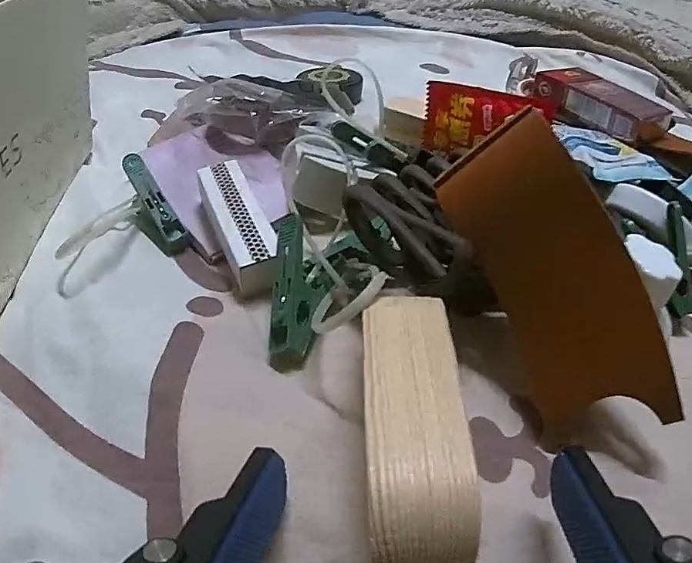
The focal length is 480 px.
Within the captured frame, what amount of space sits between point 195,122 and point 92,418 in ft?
0.59

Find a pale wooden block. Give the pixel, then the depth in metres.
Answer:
(414,430), 0.104 metres

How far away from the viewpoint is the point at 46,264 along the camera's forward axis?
185 mm

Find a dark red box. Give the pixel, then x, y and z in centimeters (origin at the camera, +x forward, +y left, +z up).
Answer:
[604,101], at (25.9, -16.2, 12.2)

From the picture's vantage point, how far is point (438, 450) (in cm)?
9.9

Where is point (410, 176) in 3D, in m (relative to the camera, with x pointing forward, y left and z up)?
(0.177, -0.024, 0.040)

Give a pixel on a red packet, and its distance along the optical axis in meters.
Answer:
(473,116), 0.212 meters

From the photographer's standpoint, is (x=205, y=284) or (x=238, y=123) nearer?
(x=205, y=284)

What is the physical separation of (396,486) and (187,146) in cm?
21.5

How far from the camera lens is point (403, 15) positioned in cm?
46.8

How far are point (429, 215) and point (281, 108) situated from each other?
0.381ft

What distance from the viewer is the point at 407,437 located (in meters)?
0.10

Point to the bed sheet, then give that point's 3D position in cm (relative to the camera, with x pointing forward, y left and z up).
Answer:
[126,390], at (14.4, 7.5, -3.4)

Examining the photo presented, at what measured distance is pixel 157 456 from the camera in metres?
0.13

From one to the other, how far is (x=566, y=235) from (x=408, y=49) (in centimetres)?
34.6

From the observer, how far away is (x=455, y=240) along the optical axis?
145mm

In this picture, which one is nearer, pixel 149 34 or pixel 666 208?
pixel 666 208

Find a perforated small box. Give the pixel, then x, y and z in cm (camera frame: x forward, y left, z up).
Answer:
(237, 229), at (18.1, 4.3, 2.0)

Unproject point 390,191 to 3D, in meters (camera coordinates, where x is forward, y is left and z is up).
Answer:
(0.166, -0.015, 0.032)

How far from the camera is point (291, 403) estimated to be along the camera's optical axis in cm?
14.7

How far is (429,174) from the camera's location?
0.17 m

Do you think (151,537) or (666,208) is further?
(666,208)

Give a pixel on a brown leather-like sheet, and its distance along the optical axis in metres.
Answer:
(554, 266), 0.131 metres
